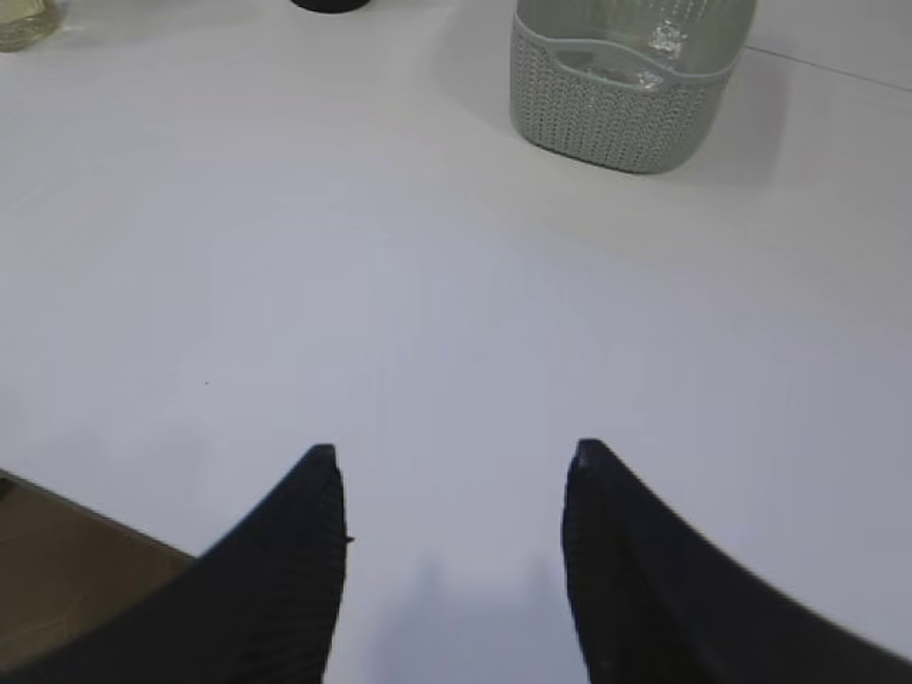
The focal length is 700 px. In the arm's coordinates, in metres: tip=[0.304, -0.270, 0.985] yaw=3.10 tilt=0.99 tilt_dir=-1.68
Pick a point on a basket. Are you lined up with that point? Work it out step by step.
Basket: at (627, 89)
Going straight down, the gripper lands at: (398, 644)
Offset right in the image: about 0.135 m
Offset up in the image: about 0.314 m
Image right, in the arm's axes = (cos(yaw), sin(yaw)) = (cos(3.10), sin(3.10)) = (-0.999, 0.042)
Image up, in the arm's axes = (-sin(yaw), cos(yaw)) = (-0.042, -0.999)
Move = offset right * image right + offset up * image up = 0.135 * (-0.999, 0.042) + 0.314 * (-0.042, -0.999) = (-0.148, -0.308) m
Goal = tip + move = (0.304, -0.270) + (-0.148, -0.308) = (0.156, -0.578) m
Length of the move = sqrt((-0.148)^2 + (-0.308)^2) = 0.342 m
Lined up (within 0.02 m)? 0.342 >= 0.02, so no
